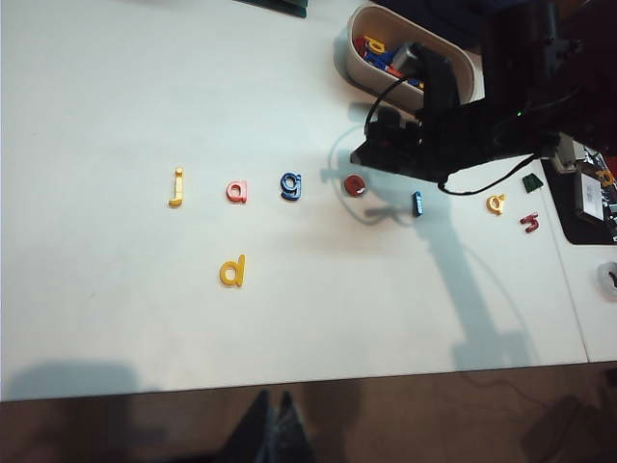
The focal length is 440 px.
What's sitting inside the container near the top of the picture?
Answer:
Small colourful letters
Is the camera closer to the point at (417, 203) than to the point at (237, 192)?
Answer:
no
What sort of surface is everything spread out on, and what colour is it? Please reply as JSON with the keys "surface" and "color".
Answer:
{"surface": "table", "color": "white"}
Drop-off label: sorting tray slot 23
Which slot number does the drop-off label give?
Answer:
The label gives slot 23.
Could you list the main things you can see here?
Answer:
I can see small letters in yellow, pink, blue and red, a little green piece, a beige bin with more pieces, and a black robot gripper with cables.
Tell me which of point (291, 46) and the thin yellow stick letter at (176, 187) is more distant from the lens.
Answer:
point (291, 46)
